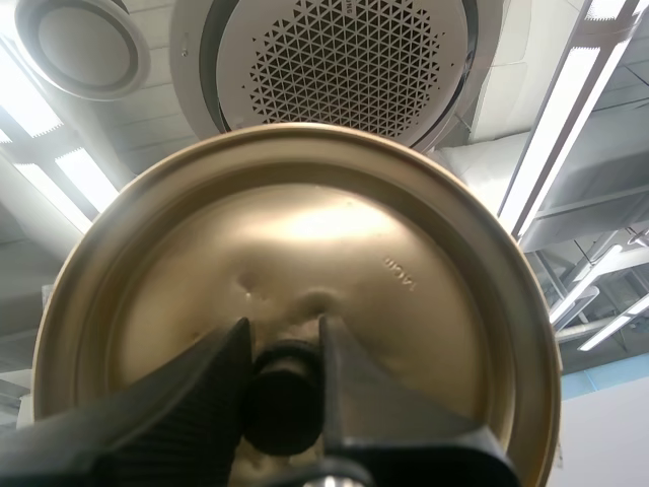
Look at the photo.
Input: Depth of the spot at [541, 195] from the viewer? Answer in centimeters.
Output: The spot at [541, 195] sits about 151.4cm away.
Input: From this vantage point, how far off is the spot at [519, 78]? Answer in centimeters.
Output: About 156.3cm from the camera.
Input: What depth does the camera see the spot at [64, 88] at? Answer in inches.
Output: Depth: 38.9in.
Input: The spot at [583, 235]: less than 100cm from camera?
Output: Nope.
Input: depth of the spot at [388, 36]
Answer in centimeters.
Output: Roughly 89.1cm.
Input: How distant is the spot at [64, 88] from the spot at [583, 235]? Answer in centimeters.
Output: Looks like 230.4cm.
